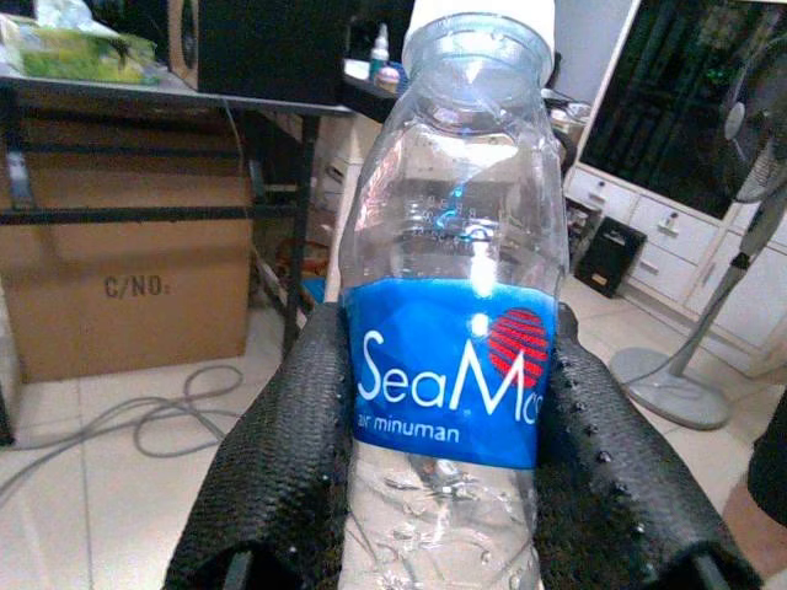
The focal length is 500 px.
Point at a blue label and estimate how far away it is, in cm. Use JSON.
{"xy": [451, 361], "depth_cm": 6.7}
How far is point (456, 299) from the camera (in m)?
0.068
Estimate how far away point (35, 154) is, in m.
0.828
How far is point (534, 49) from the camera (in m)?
0.085
